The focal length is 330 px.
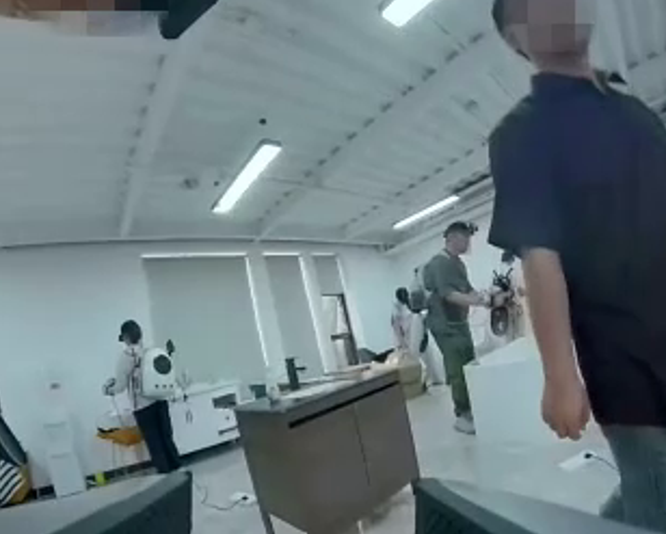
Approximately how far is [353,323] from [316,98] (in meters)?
3.533

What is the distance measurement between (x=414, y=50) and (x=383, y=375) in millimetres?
2271

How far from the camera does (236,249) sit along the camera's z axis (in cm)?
452.0

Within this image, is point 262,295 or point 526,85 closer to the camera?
point 526,85

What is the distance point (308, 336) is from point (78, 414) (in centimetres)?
322.8

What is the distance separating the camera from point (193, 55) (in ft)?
5.252

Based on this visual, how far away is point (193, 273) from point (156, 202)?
1.104m

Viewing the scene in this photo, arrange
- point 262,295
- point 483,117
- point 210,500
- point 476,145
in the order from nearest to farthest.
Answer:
point 210,500 → point 483,117 → point 476,145 → point 262,295

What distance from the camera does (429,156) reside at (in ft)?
12.749

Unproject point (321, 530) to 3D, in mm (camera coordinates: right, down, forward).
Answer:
(-29, 1051, 1047)

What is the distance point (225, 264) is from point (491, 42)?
383.7 cm

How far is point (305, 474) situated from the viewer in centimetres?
110.7

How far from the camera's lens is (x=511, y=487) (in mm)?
1335

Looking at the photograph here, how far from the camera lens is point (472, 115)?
10.434 feet

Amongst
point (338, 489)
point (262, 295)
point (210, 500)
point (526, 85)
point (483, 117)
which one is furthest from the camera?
point (262, 295)

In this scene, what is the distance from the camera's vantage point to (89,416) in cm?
253.6

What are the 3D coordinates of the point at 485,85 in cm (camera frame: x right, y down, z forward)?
(138.6, -167.0, 272.9)

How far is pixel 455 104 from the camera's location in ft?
9.753

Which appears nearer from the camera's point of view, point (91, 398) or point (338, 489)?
point (338, 489)

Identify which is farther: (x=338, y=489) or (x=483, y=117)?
(x=483, y=117)

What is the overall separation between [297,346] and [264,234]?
1693 millimetres

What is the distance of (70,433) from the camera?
2.201m

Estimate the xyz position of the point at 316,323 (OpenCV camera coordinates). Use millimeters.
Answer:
(-246, 863, 4958)
